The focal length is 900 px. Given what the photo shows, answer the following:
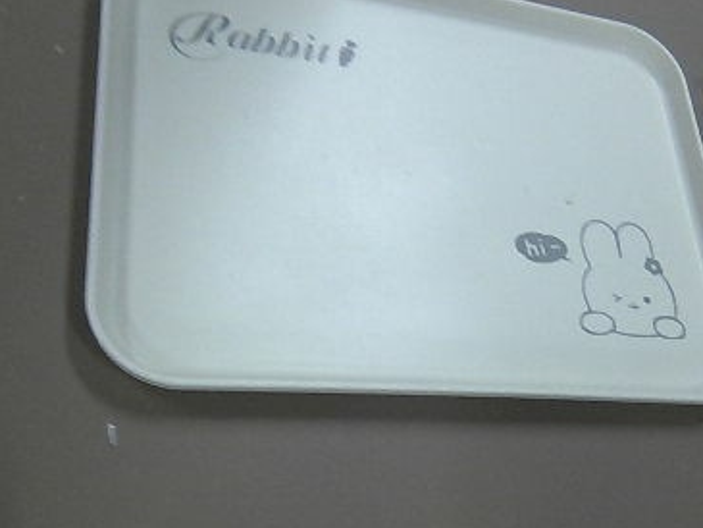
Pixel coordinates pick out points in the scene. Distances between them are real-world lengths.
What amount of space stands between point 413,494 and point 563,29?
27.8cm

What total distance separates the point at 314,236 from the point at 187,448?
0.353 feet

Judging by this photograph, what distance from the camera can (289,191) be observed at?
391mm

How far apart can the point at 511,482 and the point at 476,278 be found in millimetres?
94

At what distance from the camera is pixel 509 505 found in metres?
0.357

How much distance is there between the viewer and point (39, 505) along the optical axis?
0.301 meters

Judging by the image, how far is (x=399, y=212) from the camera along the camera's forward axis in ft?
1.328

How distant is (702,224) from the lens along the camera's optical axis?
46.4 cm

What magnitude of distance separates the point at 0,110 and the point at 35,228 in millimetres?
53

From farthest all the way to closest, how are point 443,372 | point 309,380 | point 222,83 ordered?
point 222,83
point 443,372
point 309,380

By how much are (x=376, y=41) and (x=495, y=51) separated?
2.65 inches

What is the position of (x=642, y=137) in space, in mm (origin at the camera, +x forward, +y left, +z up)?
(481, -156, 68)

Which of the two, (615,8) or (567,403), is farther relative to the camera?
(615,8)

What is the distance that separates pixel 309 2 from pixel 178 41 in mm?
72

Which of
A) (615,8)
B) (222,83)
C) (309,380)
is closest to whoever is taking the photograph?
(309,380)

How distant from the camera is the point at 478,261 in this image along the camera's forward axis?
407mm

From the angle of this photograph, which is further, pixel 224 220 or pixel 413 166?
pixel 413 166

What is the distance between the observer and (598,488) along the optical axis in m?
0.374

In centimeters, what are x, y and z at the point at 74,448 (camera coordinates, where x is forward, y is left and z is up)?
(31.4, 9.7, -6.4)

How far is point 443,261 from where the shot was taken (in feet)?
1.314

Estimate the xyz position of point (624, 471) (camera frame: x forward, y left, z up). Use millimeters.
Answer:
(382, -120, -91)

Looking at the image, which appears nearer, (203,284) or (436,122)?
(203,284)

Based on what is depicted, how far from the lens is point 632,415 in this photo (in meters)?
0.398
